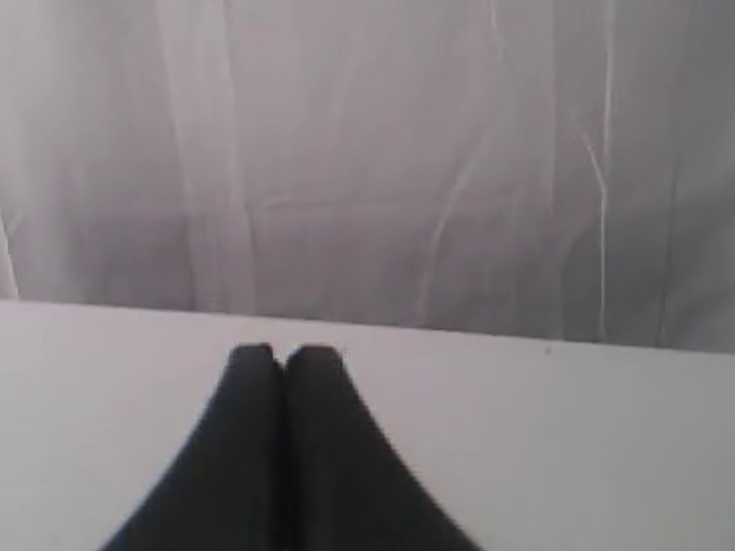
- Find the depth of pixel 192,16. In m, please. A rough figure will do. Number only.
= 0.82
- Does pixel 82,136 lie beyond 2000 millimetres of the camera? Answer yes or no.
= no
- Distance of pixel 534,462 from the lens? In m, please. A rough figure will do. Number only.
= 0.67
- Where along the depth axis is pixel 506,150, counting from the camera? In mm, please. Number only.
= 846
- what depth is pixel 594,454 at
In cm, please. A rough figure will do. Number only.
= 68
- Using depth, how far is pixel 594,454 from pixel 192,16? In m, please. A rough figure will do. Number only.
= 0.47
